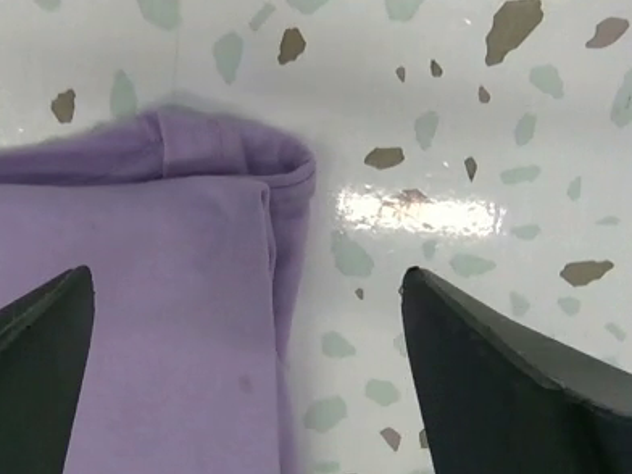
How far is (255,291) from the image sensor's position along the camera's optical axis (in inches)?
8.39

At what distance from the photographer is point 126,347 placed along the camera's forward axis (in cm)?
22.3

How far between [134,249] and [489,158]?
13.0cm

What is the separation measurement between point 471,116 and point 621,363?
5.02 inches

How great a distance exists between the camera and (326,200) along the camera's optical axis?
0.237 meters

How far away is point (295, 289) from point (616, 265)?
125 millimetres

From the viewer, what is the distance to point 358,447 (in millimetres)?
286

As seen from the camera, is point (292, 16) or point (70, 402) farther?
point (292, 16)

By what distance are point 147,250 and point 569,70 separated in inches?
6.15

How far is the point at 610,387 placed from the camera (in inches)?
3.32

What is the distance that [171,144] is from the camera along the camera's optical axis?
0.217 meters

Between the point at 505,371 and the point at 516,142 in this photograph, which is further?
the point at 516,142

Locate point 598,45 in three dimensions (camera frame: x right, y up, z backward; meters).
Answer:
(0.095, 0.065, -0.221)

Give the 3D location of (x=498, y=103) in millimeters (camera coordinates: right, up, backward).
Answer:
(63, 47, -227)

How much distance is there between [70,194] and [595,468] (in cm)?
17.5

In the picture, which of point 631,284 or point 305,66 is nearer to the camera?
point 305,66

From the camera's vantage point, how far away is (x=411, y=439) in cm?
28.6

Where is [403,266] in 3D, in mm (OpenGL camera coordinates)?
(33, -11, -251)

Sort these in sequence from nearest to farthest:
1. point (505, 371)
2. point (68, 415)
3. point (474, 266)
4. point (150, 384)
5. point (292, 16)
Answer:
point (505, 371)
point (68, 415)
point (292, 16)
point (150, 384)
point (474, 266)

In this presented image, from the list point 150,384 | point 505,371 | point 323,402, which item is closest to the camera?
point 505,371

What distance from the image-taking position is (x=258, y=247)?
0.676 feet

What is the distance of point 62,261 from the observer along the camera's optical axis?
207 millimetres

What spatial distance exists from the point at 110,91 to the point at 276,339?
11.2 cm
